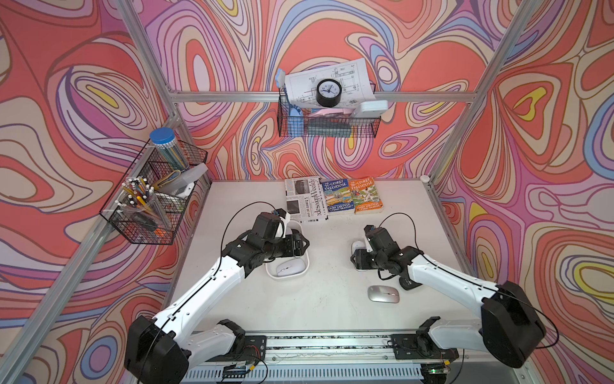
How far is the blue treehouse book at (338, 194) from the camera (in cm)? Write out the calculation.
Physical span ≈ 13.4 cm
Edge pixels: (324, 197), (351, 192)
Span in pixels = √((351 - 324)² + (197 - 192)²) = 27 px
Focal length ≈ 230 px
Distance = focal length × physical span / span in pixels = 230 × 13.4 / 27 = 114.1 cm
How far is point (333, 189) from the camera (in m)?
1.16
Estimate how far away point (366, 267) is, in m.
0.77
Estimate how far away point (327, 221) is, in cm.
107.6
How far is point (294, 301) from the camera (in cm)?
84.7
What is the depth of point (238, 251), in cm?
54.8
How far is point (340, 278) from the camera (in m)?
0.90
